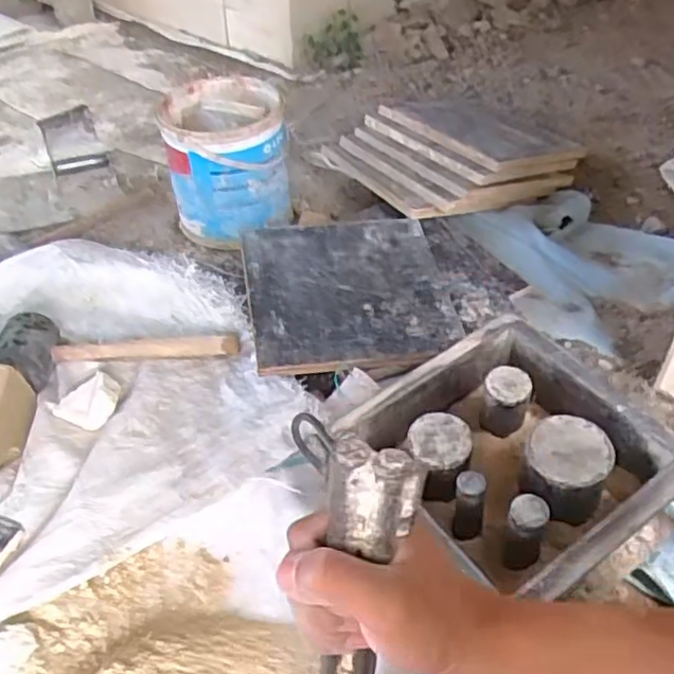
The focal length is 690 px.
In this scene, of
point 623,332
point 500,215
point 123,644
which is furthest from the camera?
point 500,215

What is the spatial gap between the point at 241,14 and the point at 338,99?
0.295 m

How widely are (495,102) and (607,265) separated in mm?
526

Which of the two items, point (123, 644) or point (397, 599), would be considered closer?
point (397, 599)

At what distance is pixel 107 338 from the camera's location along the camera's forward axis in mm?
896

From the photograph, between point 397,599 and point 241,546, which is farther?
point 241,546

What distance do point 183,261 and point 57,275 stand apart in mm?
165

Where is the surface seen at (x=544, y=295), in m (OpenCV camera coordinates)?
(0.278, -0.056, 0.931)

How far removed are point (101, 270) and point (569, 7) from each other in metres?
1.412

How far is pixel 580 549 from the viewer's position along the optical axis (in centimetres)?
54.2

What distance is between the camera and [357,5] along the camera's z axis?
156.2cm

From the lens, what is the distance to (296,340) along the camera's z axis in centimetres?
79.0

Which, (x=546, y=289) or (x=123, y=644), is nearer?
(x=123, y=644)

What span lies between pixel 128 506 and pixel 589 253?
27.80 inches

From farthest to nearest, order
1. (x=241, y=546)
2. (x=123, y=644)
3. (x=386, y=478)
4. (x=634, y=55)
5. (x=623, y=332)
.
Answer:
1. (x=634, y=55)
2. (x=623, y=332)
3. (x=241, y=546)
4. (x=123, y=644)
5. (x=386, y=478)

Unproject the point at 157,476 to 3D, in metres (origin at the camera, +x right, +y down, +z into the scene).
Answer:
(-0.188, 0.146, 0.724)

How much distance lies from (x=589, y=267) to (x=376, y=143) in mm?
367

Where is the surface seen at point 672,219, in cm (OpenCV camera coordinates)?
(50.4, -17.6, 104.3)

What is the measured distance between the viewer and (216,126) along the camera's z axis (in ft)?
3.048

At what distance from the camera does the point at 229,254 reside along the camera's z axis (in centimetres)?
101.3

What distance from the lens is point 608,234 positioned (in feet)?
3.340

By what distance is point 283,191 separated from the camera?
0.995 m

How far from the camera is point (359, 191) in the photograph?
1109 millimetres
